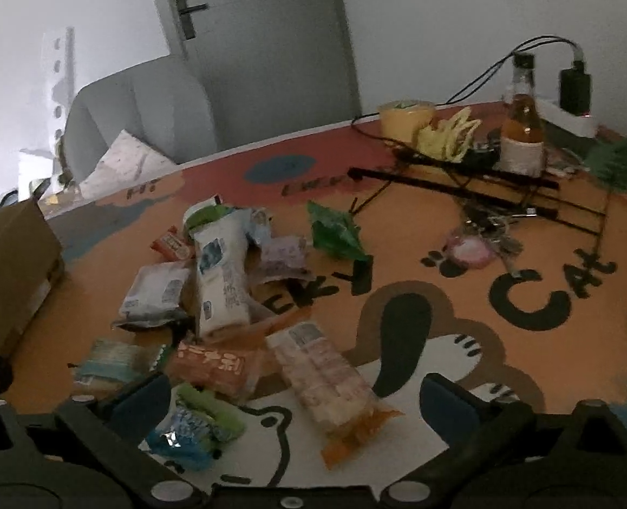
Depth order question: does the spot at (178,250) come after the spot at (619,311) going away from the camera?
Yes
Depth order question: does the spot at (351,90) come after the spot at (394,356) going away from the camera?
Yes
Depth order question: does the spot at (7,95) come after the spot at (513,101) going away from the camera?
Yes
how far between the spot at (351,90) and the spot at (619,311)
~2015 mm
